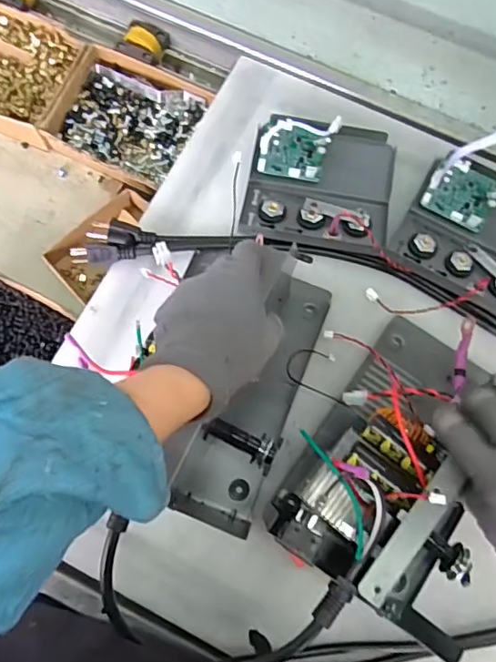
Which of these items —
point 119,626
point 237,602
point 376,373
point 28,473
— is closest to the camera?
point 28,473

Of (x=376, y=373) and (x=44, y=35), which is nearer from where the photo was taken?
(x=376, y=373)

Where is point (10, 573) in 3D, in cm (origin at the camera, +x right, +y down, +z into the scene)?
(-10.2, 10.4, 22.9)

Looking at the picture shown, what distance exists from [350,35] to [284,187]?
0.739 feet

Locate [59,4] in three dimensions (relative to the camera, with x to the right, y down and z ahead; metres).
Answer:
(-0.252, -0.438, 0.717)

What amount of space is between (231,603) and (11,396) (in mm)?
340

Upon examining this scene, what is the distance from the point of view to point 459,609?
488 mm

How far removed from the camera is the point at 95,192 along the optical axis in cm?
68.7

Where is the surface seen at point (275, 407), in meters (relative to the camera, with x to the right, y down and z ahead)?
(0.027, 0.077, 0.533)

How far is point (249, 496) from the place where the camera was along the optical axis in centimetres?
51.3

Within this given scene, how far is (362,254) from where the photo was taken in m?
0.553

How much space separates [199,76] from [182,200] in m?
0.224

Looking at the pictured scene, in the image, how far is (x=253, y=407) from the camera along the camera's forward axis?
53.4 centimetres

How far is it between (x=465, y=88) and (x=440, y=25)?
3.88 inches

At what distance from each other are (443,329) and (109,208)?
0.412 meters

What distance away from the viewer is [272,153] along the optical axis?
22.89 inches

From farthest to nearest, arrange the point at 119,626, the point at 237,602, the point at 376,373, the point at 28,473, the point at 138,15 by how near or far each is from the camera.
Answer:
the point at 138,15
the point at 376,373
the point at 237,602
the point at 119,626
the point at 28,473

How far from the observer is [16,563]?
231 mm

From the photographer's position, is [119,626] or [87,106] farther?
[87,106]

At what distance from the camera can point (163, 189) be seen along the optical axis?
23.84 inches

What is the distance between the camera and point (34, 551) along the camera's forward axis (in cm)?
23.8

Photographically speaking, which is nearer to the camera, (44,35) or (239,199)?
(239,199)

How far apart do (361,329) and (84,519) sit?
36.6 centimetres
